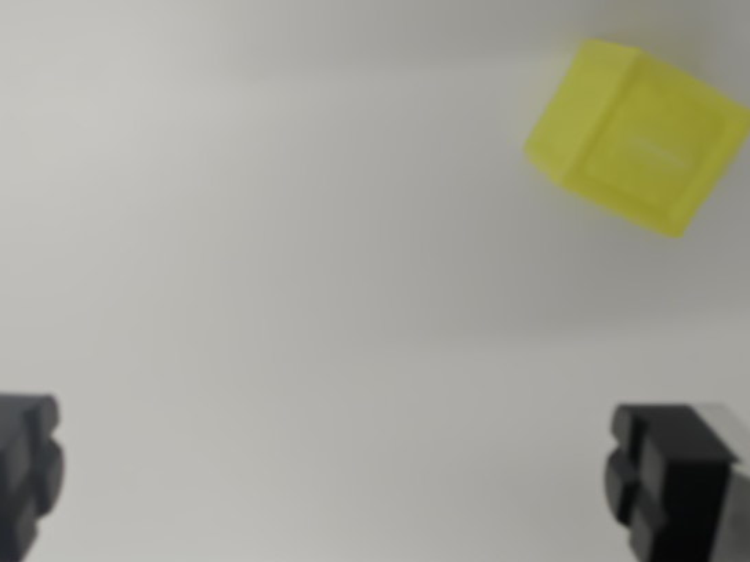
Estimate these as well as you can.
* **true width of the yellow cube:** 71 millimeters.
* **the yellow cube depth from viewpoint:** 254 millimeters.
